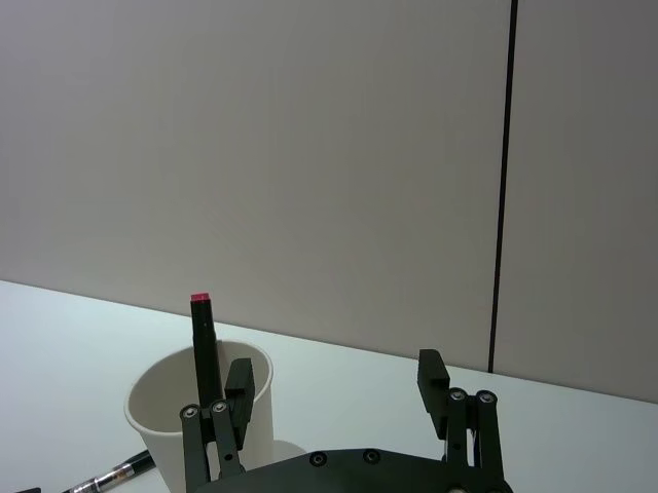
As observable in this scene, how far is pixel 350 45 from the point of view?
32.9 cm

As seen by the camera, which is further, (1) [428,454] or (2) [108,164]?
(2) [108,164]

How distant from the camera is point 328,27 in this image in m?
0.331

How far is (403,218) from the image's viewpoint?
374 mm

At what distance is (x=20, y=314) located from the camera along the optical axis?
59.1cm

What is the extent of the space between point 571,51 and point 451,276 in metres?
0.198

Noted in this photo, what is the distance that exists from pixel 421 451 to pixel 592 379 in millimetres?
172

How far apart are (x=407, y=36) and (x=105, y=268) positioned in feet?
1.733

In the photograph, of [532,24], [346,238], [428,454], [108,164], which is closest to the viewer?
[532,24]

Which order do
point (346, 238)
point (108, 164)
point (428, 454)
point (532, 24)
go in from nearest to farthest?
point (532, 24) → point (428, 454) → point (346, 238) → point (108, 164)

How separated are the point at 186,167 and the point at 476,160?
0.312 m

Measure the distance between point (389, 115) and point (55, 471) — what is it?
41.7cm

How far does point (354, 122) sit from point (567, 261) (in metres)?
0.212

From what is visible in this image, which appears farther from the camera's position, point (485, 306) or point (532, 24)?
point (485, 306)

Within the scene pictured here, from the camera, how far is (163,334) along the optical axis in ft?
1.682

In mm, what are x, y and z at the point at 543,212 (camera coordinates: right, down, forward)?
(172, -28, 318)

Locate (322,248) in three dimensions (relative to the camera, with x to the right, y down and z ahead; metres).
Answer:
(-0.004, 0.001, 0.427)

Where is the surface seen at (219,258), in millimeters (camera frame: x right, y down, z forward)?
(-131, 14, 496)

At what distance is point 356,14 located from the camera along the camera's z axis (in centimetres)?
31.7

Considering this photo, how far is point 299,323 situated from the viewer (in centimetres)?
48.3

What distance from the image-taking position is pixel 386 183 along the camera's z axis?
14.43 inches

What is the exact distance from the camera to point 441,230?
36.3 centimetres

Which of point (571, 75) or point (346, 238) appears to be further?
point (346, 238)
